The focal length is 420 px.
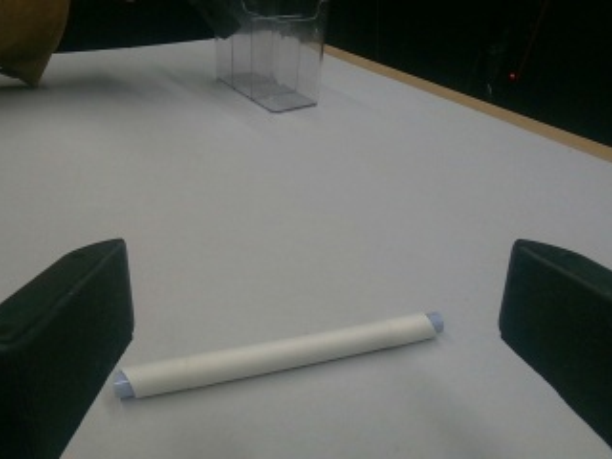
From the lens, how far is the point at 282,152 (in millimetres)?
352

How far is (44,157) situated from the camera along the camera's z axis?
12.07 inches

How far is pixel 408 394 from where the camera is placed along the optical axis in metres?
0.179

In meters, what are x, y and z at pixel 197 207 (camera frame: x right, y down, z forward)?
(-0.072, -0.015, 0.273)

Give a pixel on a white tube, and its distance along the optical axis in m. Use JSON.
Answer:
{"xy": [278, 356], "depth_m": 0.177}

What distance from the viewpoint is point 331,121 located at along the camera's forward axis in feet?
1.376

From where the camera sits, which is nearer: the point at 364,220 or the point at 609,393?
the point at 609,393

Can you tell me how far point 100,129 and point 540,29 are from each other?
6.492 feet

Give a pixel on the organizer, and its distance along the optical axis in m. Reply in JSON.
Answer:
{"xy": [272, 52], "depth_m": 0.394}

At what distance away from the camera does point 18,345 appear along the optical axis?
0.169 ft

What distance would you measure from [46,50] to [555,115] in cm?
188.5

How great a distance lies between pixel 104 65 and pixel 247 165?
30.9 cm

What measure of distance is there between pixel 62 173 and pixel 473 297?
0.940 feet

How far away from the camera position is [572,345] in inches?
3.18

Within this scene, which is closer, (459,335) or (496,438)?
(496,438)

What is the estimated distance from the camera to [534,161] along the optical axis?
0.383 metres

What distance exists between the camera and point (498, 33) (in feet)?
6.104

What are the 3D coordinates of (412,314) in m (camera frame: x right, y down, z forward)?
(0.054, 0.044, 0.218)

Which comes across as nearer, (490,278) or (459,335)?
(459,335)
